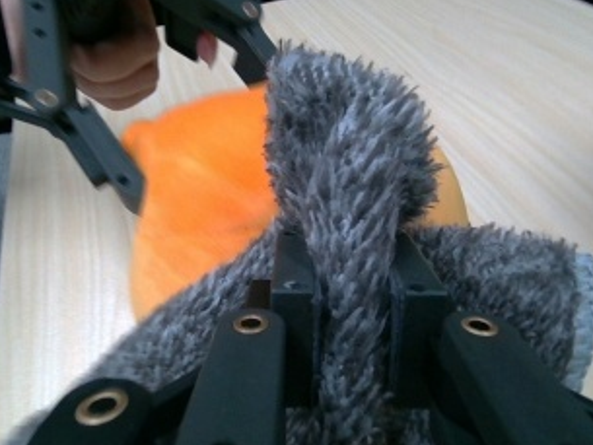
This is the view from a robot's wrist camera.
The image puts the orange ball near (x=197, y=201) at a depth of 107 millimetres.
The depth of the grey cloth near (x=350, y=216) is 78 millimetres.
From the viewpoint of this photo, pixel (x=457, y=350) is 62 millimetres away.
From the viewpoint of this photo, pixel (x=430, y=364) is 73 millimetres away.
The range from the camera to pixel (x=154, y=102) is 378 millimetres.
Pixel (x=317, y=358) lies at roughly 76 millimetres from the camera.
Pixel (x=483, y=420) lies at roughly 53 millimetres from the camera.
